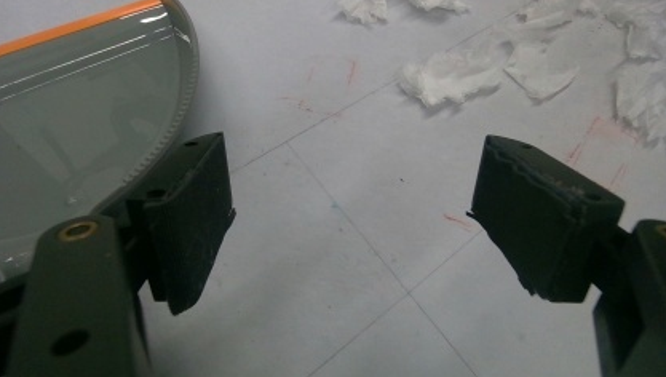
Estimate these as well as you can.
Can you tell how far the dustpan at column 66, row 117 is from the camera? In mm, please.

178 mm.

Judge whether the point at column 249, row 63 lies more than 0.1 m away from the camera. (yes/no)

Yes.

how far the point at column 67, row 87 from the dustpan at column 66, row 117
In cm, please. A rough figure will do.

2 cm.

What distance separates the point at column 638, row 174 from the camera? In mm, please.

179 mm.

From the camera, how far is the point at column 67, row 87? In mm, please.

187 mm.

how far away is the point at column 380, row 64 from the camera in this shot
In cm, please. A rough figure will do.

21 cm.

